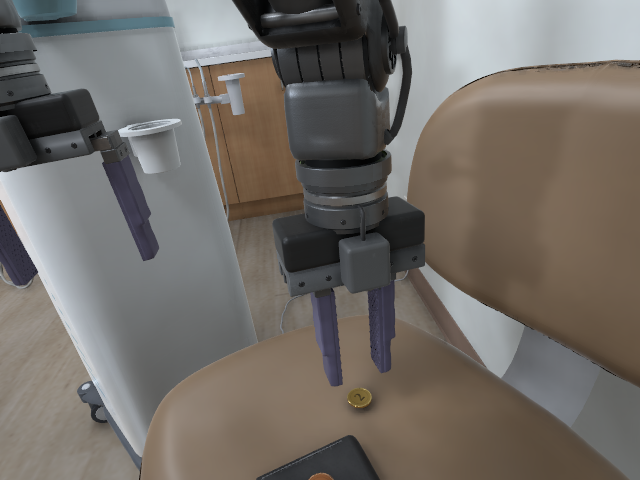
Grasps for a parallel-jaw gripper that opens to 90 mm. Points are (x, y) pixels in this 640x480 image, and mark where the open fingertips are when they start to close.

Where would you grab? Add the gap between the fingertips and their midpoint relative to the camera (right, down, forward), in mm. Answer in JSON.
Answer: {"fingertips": [[336, 402], [382, 399]], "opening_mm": 46, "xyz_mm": [40, 162, 405]}

